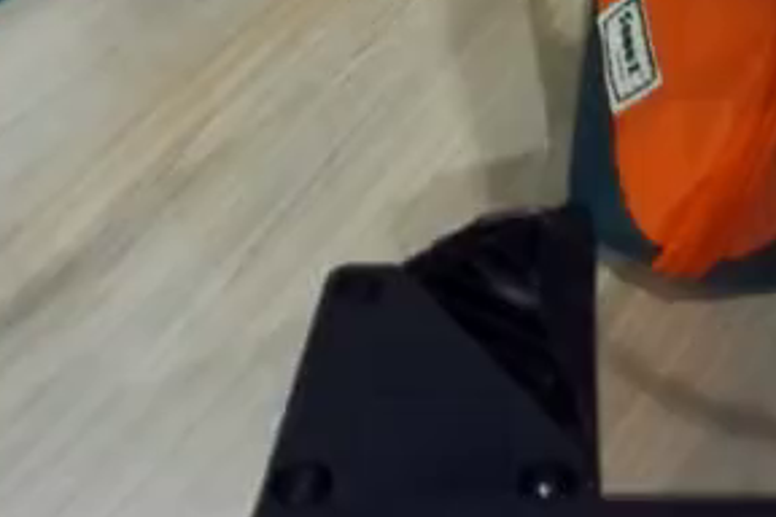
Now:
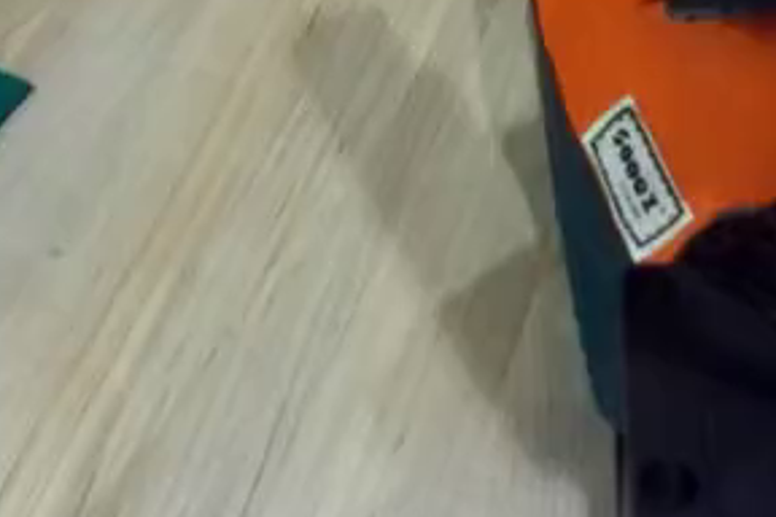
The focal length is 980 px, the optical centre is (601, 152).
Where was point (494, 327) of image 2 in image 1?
[512, 149]
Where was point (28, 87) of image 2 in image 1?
out of view
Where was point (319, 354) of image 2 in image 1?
[374, 125]
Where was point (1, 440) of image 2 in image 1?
[120, 107]
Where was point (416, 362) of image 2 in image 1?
[445, 153]
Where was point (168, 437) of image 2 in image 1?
[244, 144]
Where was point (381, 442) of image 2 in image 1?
[401, 199]
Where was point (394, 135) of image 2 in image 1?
out of view
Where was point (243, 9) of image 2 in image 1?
out of view
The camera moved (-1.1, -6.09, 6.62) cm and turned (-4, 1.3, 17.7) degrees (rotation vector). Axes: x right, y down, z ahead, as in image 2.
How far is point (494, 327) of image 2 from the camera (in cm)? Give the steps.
Match in image 1: (512, 149)
Lens distortion: small
Corrected for the turn = (512, 149) rotated by (4, -1.3, -17.7) degrees = (483, 112)
Disparity in y = 112 - 327 = -215 px
Pixels from centre = 112 - 152 = -40 px
Depth = (focal length · move down - pixels from centre · move ahead) / disparity = (980 · (-6.09) - (-40) · 6.62) / (-215) = (-5968.2 - (-264.8)) / (-215) = -5703.4 / (-215) = 26.5 cm
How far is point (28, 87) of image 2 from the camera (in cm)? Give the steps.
Match in image 1: out of view, so can't triangulate
Depth by eye ≈ 30.2 cm
